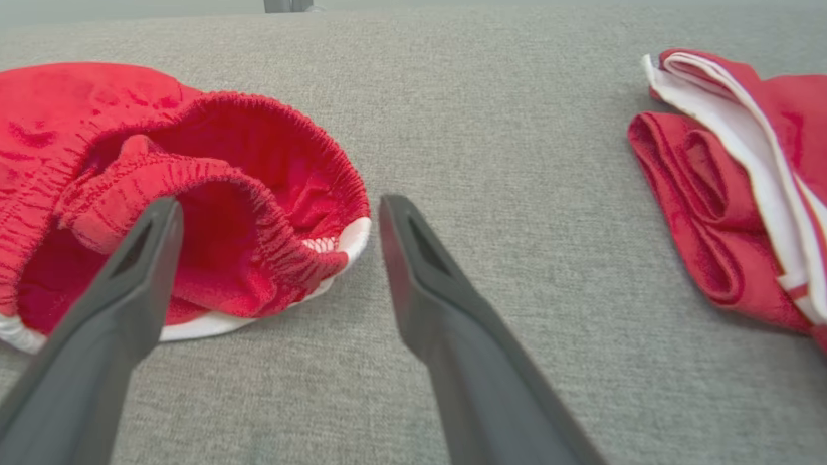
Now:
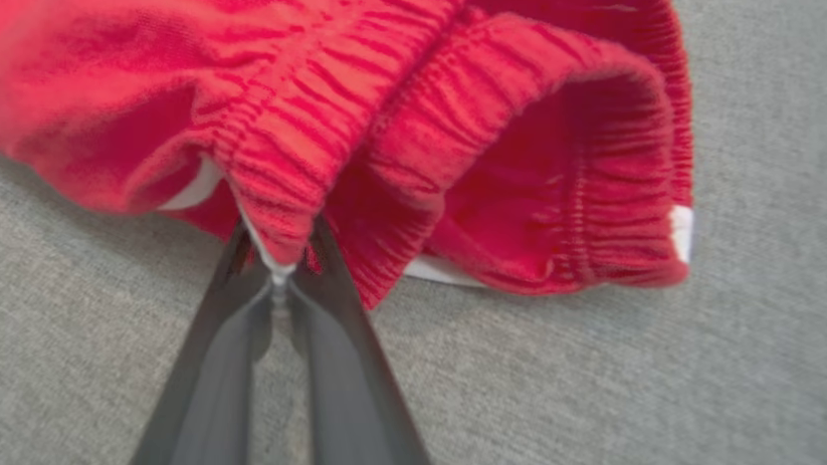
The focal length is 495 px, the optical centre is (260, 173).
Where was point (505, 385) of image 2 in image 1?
[305, 393]
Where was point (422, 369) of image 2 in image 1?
[251, 400]
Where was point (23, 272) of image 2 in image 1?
out of view
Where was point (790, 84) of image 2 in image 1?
[465, 140]
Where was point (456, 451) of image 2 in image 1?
[279, 447]
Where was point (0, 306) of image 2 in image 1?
out of view
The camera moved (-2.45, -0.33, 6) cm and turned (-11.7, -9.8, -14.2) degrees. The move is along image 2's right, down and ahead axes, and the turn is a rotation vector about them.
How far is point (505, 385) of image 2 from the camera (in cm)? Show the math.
Match in image 1: (305, 393)
Lens distortion: small
With the camera's turn undone = (305, 393) rotated by (11.7, 9.8, 14.2) degrees = (344, 299)
Parallax in x = 344 - 505 = -161 px
Pixels from centre = 344 - 260 = 84 px
Depth = (focal length * move right - pixels from centre * move ahead) / parallax = (495 * (-2.45) - 84 * 6) / (-161) = (-1212.75 - 504) / (-161) = -1716.75 / (-161) = 10.7 cm
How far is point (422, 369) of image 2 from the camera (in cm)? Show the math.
Match in image 1: (251, 400)
Lens distortion: small
With the camera's turn undone = (251, 400) rotated by (11.7, 9.8, 14.2) degrees = (293, 290)
Parallax in x = 293 - 422 = -129 px
Pixels from centre = 293 - 260 = 33 px
Depth = (focal length * move right - pixels from centre * move ahead) / parallax = (495 * (-2.45) - 33 * 6) / (-129) = (-1212.75 - 198) / (-129) = -1410.75 / (-129) = 10.9 cm
